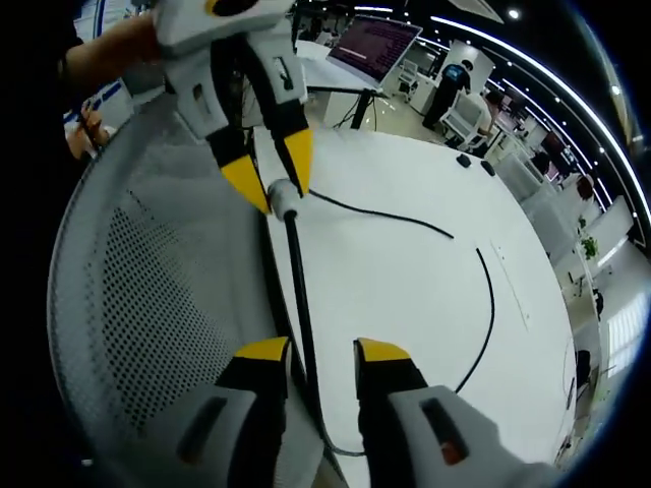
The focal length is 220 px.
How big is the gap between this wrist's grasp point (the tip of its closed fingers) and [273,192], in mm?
104

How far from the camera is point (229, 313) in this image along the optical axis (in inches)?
9.73

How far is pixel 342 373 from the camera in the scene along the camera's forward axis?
24.3 centimetres

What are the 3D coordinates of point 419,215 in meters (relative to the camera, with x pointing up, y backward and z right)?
(0.070, -0.441, 0.207)

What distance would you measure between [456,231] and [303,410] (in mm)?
484

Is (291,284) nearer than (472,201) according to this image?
Yes

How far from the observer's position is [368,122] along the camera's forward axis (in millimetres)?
2293

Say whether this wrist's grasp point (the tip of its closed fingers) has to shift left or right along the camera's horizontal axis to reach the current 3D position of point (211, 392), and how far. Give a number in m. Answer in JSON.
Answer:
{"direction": "left", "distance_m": 0.042}

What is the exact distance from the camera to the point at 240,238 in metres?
0.307

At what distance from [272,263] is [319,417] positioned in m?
0.225

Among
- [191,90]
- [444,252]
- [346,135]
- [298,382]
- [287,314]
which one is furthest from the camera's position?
[346,135]

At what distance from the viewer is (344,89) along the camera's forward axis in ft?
1.377

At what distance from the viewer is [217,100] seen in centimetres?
8.9

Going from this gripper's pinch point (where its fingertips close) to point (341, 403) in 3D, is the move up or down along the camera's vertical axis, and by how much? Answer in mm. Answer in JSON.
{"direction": "down", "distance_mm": 137}

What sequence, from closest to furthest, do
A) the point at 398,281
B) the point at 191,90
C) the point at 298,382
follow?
the point at 191,90 → the point at 298,382 → the point at 398,281

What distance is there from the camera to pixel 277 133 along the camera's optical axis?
0.121m

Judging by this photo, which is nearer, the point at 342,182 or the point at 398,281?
the point at 398,281

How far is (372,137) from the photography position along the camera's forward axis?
0.580 metres

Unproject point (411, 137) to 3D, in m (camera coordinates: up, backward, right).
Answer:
(1.420, -2.380, 1.110)

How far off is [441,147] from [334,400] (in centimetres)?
92.0

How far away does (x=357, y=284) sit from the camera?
317 mm

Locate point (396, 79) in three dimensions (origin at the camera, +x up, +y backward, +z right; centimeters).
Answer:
(367.0, -347.5, 153.9)

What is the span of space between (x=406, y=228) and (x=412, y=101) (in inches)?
164.53

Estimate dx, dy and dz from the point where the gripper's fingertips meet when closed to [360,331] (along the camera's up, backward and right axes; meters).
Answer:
(-0.056, -0.154, 0.044)

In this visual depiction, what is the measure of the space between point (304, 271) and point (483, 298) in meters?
0.388

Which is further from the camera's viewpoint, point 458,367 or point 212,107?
point 458,367

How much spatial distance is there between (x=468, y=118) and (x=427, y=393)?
293.0cm
